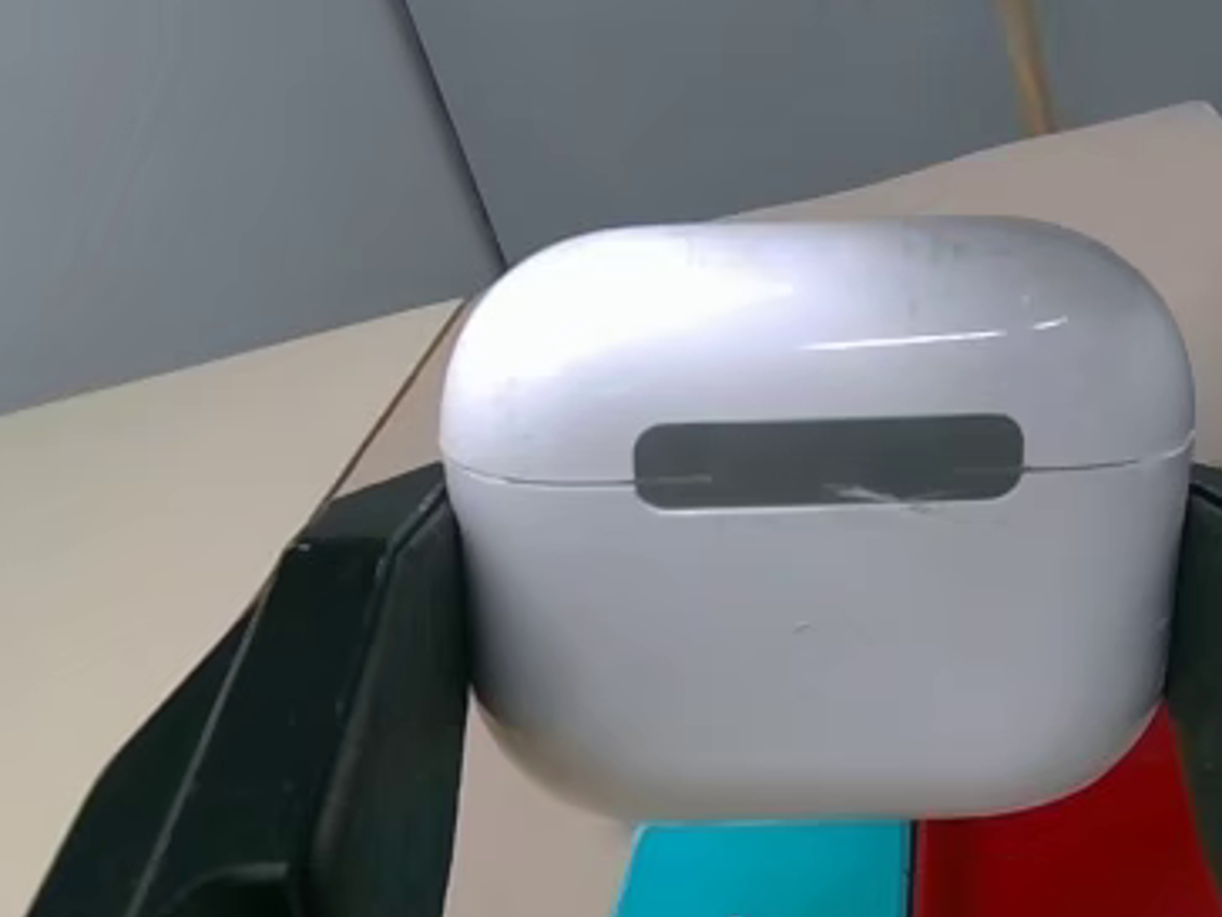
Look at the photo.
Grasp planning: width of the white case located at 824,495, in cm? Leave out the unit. 4.7
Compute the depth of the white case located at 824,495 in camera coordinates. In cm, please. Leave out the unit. 8.7
